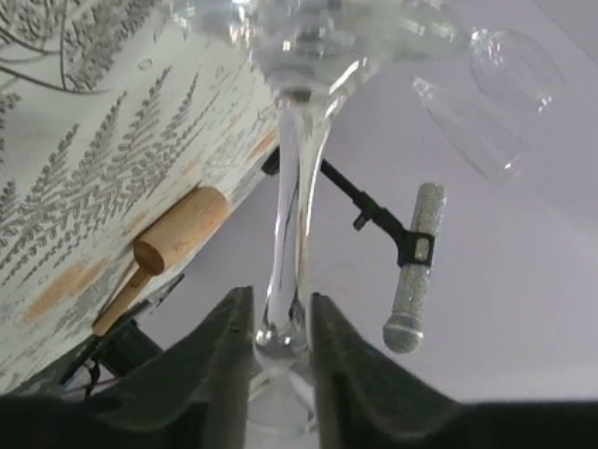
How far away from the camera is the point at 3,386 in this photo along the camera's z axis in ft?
1.042

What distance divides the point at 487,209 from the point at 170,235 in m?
0.748

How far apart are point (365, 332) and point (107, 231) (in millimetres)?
166

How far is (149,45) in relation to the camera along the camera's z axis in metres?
0.140

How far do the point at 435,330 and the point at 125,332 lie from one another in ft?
1.813

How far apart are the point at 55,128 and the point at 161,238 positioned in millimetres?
200

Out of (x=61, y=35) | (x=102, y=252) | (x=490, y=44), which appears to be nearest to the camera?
(x=61, y=35)

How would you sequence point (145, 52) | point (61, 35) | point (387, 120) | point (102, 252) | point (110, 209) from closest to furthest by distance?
point (61, 35), point (145, 52), point (110, 209), point (102, 252), point (387, 120)

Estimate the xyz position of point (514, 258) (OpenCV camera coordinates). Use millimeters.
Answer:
(374, 59, 966)

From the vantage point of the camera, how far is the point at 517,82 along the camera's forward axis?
63.1cm

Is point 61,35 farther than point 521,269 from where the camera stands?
No

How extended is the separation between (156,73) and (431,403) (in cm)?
12.2

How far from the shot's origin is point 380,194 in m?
0.953

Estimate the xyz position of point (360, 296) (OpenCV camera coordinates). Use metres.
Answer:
(0.108, 0.125, 0.965)

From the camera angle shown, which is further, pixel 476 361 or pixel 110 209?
pixel 476 361

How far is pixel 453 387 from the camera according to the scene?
82 mm

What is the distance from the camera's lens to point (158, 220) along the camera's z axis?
13.38 inches

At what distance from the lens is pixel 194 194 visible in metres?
0.363

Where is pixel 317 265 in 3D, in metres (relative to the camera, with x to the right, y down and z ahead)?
(0.031, 0.071, 0.959)

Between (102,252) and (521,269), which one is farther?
(521,269)

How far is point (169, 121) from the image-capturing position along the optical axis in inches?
8.04

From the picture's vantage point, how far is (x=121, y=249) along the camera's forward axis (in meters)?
0.314

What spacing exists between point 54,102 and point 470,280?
36.47 inches
